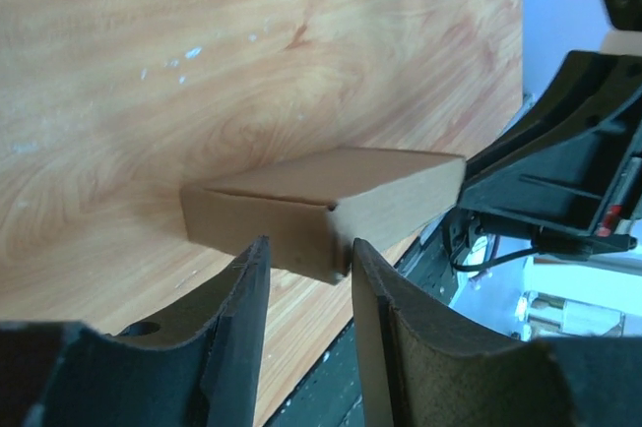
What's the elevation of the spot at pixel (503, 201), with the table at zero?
3.9 inches.

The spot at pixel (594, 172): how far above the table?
5.6 inches.

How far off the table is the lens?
6.4 inches.

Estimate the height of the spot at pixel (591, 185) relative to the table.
5.5 inches.

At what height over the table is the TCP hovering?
2.8 inches.

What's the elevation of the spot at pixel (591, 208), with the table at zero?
5.6 inches.

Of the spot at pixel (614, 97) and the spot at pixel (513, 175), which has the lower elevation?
The spot at pixel (513, 175).

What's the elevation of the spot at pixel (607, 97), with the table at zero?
5.6 inches.

